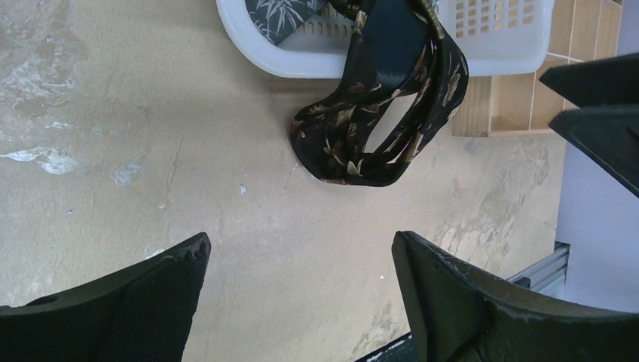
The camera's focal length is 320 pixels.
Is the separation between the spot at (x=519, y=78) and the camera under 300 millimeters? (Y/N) N
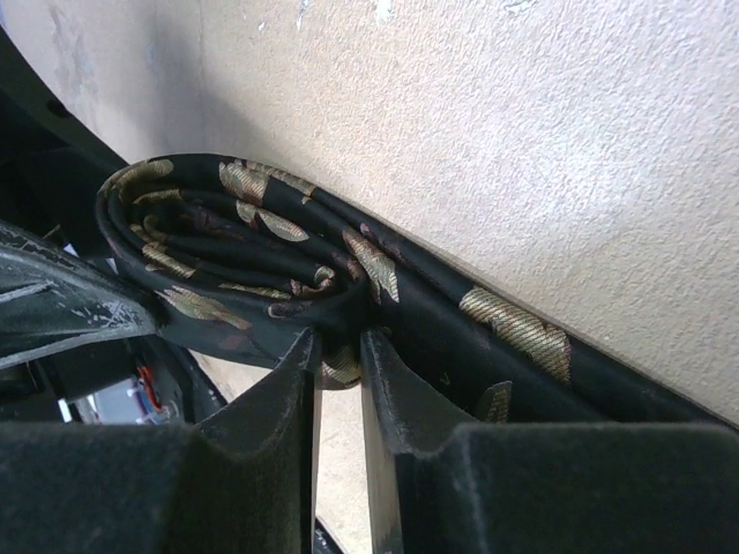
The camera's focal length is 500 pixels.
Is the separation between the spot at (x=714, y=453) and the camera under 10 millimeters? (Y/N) N
